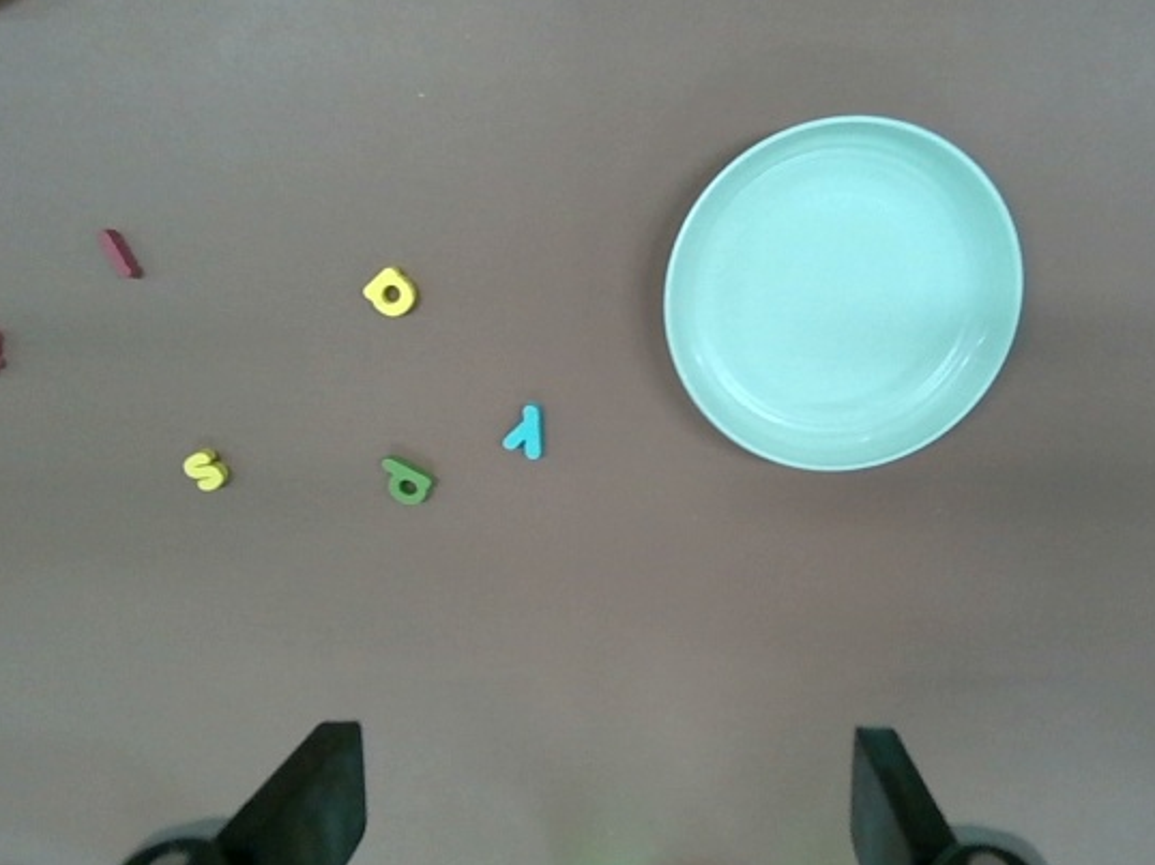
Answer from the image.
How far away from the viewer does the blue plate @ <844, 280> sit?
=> It's 47.9 centimetres away.
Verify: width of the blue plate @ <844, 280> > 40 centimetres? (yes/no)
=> No.
